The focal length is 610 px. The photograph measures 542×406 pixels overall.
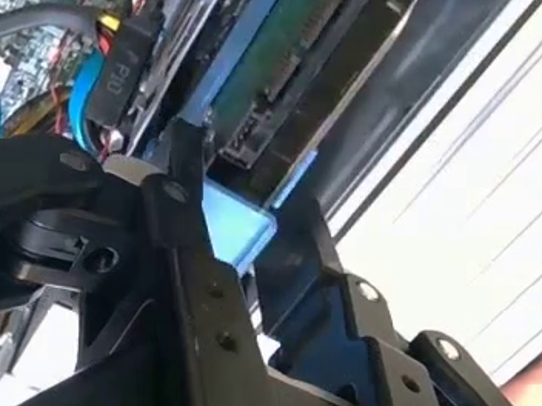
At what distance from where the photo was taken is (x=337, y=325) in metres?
0.114

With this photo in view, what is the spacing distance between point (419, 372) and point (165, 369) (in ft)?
0.144

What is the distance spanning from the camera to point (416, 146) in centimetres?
19.4

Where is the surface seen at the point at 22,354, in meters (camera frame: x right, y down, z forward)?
(-0.097, 0.059, 0.229)

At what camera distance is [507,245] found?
1.355 ft

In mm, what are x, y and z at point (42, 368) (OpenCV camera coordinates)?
(-90, 65, 233)

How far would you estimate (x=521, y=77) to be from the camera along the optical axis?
356mm

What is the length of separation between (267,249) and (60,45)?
217 mm

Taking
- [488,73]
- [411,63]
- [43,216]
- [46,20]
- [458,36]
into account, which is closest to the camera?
[43,216]

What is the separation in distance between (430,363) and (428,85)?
0.335 feet

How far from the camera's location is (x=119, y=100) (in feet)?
0.432

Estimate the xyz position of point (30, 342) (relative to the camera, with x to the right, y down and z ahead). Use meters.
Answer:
(-0.093, 0.054, 0.227)

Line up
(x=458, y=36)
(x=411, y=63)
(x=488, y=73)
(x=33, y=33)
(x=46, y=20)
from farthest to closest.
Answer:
(x=488, y=73) > (x=33, y=33) > (x=411, y=63) > (x=458, y=36) > (x=46, y=20)

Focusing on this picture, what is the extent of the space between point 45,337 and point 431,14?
0.182 m

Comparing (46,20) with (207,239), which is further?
(46,20)

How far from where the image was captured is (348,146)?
0.223m

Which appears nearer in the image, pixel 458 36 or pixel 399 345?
pixel 399 345

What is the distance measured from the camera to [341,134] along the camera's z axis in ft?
0.771

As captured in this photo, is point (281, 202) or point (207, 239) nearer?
point (207, 239)

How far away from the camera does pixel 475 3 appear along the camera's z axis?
19.0 cm

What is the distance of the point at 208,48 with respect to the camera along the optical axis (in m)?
0.186

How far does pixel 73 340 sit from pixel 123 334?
0.141 meters

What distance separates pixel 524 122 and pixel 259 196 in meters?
0.272
